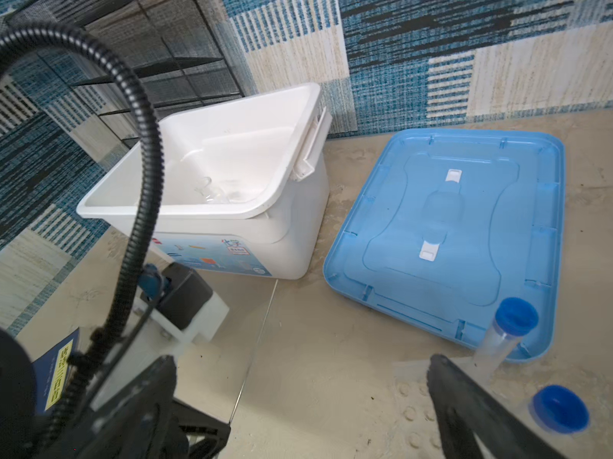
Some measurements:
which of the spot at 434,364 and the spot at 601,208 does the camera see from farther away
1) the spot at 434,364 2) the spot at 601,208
2

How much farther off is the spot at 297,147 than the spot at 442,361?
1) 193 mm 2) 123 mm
1

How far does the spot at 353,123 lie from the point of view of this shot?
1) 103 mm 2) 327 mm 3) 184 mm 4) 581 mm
4

